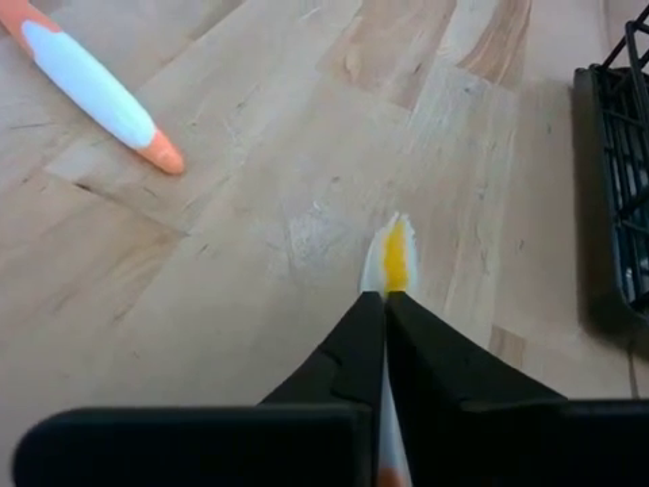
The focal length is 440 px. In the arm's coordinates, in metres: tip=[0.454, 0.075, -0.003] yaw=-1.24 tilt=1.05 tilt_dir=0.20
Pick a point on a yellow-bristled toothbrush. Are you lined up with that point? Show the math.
Yellow-bristled toothbrush: at (391, 264)
Where the gripper would land if lowered vertically: (382, 328)
Offset right in the image ~ 0.004 m
Offset up in the image ~ 0.020 m
Image right, in the arm's axes = (cos(yaw), sin(yaw)) = (cos(-1.24), sin(-1.24)) = (0.325, -0.946)
Image up, in the arm's axes = (-sin(yaw), cos(yaw)) = (0.946, 0.325)
Move = offset right * image right + offset up * image up = 0.004 * (0.325, -0.946) + 0.020 * (0.946, 0.325) = (0.020, 0.003) m
New position = tip + move = (0.454, 0.075) + (0.020, 0.003) = (0.474, 0.078) m
Distance to move = sqrt(0.020**2 + 0.003**2) = 0.02022 m
Lined up (within 0.02 m)? 0.02022 >= 0.02, so no
